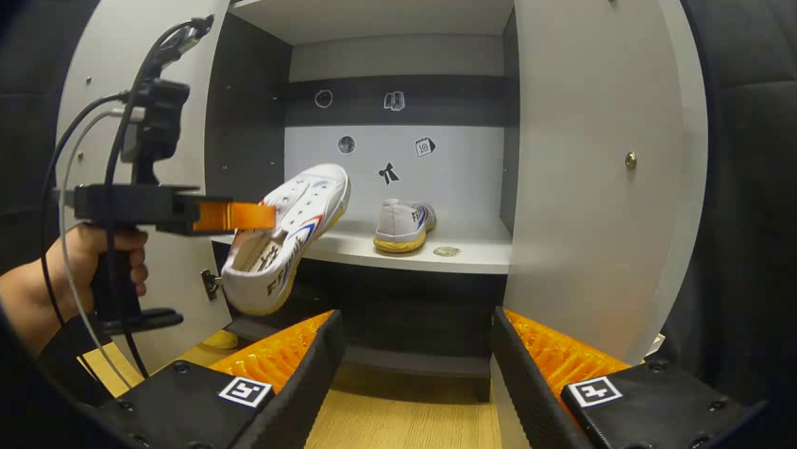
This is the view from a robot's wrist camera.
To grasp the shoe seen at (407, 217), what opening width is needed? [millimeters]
73
